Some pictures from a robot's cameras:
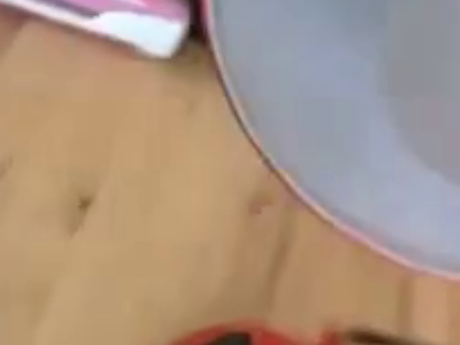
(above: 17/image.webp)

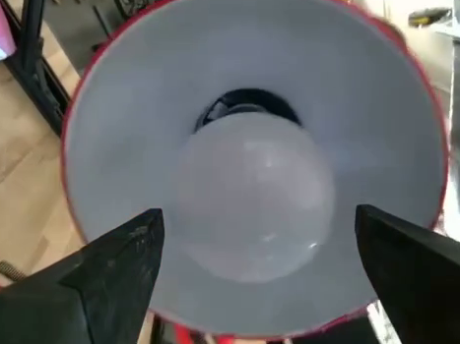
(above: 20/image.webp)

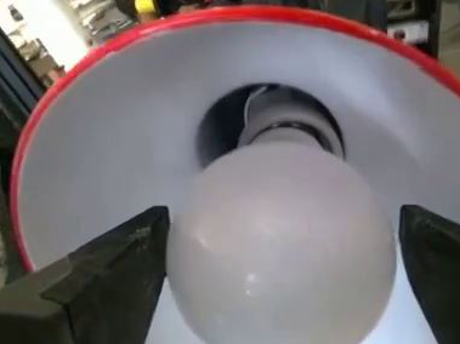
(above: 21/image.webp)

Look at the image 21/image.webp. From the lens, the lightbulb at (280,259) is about 0.087 m away.
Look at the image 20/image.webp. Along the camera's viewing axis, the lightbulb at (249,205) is 0.139 m out.
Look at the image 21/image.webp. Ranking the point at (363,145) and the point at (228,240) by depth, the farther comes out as the point at (363,145).
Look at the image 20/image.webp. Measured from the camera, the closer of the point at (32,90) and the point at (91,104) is the point at (91,104).
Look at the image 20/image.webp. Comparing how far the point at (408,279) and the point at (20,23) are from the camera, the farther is the point at (20,23).
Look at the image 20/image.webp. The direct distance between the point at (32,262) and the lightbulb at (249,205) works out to 0.400 m.
